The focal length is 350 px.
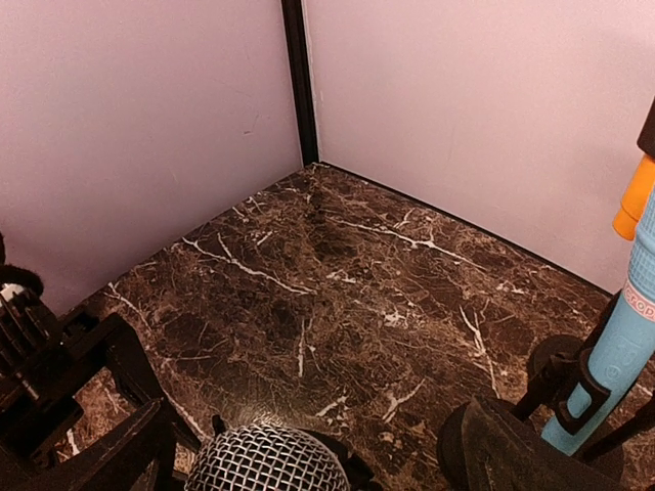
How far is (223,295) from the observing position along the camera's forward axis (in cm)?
50.3

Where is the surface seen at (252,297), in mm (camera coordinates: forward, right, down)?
(495, -94, 73)

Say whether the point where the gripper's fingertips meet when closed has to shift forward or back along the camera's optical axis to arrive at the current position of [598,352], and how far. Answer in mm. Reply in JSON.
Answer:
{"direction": "forward", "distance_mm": 53}

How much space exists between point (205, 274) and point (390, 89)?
0.451 metres

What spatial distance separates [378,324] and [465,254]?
0.194 m

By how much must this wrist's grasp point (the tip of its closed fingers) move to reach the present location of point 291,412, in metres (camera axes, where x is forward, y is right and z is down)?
(0.264, -0.030, 0.132)

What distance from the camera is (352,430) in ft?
1.100

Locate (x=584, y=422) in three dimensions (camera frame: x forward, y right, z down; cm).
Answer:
(14.8, 15.9, 10.5)

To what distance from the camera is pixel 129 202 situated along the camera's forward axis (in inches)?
22.48

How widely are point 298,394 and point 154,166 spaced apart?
0.465m

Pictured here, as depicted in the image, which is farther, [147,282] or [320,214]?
[320,214]

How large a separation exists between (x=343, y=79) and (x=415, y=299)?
44.8 centimetres

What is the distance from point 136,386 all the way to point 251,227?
1.565ft

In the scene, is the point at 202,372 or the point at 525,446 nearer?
the point at 525,446

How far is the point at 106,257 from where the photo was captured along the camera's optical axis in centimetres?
57.5

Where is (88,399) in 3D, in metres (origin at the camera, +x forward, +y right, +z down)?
(0.370, -0.307, 0.205)

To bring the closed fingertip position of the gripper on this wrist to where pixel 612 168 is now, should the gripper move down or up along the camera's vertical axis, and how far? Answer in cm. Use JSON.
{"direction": "up", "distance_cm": 15.9}

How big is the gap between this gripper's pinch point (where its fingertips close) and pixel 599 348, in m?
0.166

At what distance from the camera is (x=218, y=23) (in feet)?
1.755

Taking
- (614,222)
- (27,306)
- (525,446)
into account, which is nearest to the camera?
(525,446)

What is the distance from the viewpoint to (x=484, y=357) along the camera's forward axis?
38.0 cm

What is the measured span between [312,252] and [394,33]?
394 mm

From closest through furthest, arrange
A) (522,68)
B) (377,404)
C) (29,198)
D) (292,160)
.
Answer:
(377,404) → (522,68) → (29,198) → (292,160)

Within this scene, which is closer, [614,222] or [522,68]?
[614,222]

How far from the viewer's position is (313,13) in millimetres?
594

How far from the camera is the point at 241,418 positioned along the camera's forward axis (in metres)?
0.353

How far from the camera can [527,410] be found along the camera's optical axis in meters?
0.226
